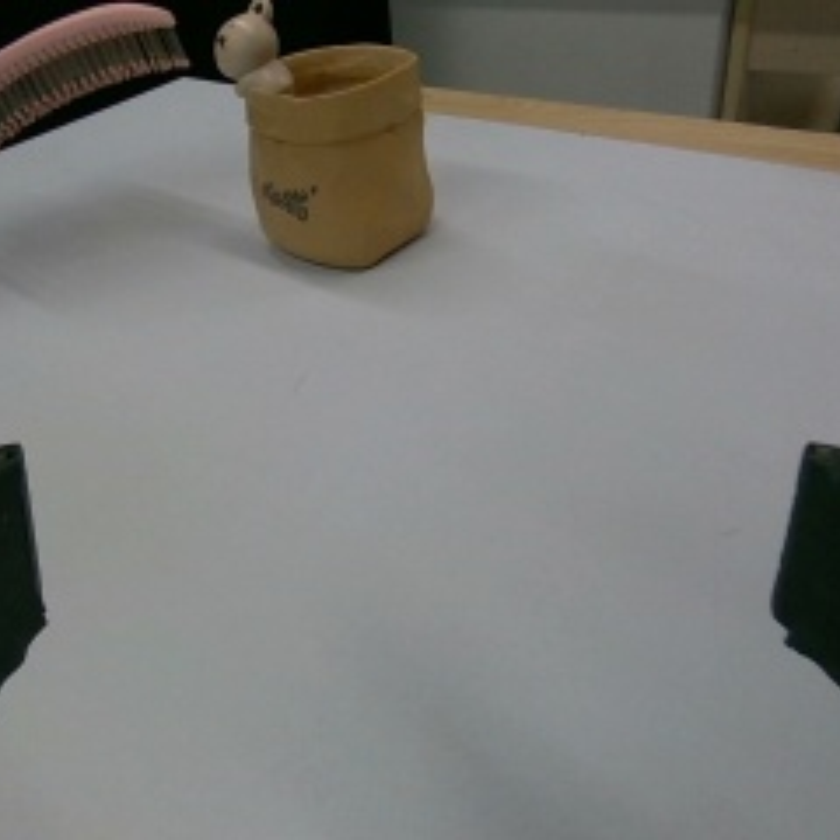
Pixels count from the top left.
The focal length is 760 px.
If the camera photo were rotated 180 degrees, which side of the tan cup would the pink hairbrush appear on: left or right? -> Right.
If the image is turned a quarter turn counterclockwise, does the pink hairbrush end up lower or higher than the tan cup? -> Lower.
